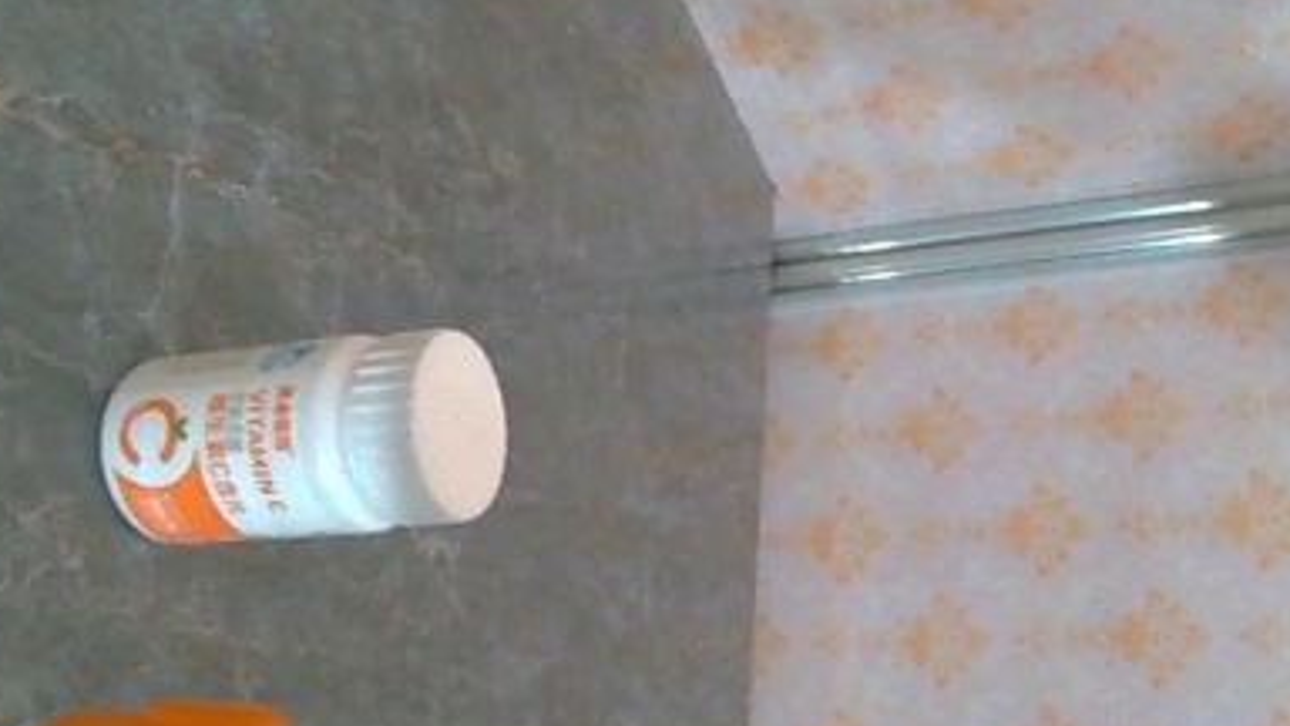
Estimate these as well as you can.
<question>Would you need to add to the small white bottle @ x=330, y=435's x-coordinate to reach the centre's x?</question>
<answer>yes</answer>
<question>If the small white bottle @ x=330, y=435 gets towed away from the middle of the image, which side goes first, right or left?</question>
<answer>left</answer>
